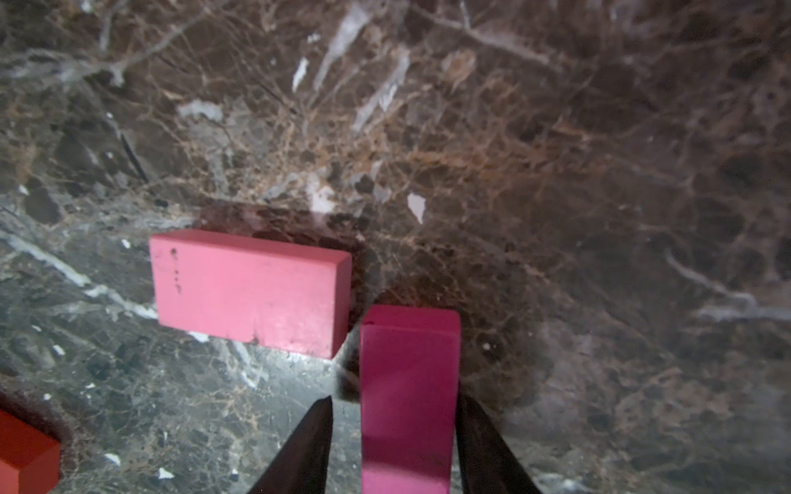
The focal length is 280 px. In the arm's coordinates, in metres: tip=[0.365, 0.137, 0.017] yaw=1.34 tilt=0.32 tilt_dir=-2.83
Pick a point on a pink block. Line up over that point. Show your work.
Pink block: pixel (243, 289)
Where the gripper would land: (393, 412)
Offset right in the picture ≈ -0.044 m
Offset up in the picture ≈ 0.042 m
Picture right, in the arm's axes = (cos(yaw), sin(yaw)) = (cos(1.34), sin(1.34)) = (0.229, 0.973)
Picture up, in the arm's axes = (-sin(yaw), cos(yaw)) = (-0.973, 0.229)
Move = offset right × picture right + offset up × picture up = -0.044 × (0.229, 0.973) + 0.042 × (-0.973, 0.229) = (-0.051, -0.033) m
New position = tip + move = (0.365, 0.137) + (-0.051, -0.033) = (0.314, 0.104) m
Length of the move = √((-0.051)² + (-0.033)²) = 0.061 m
Lined up to begin with (within 0.02 m)? 0.061 ≥ 0.02, so no
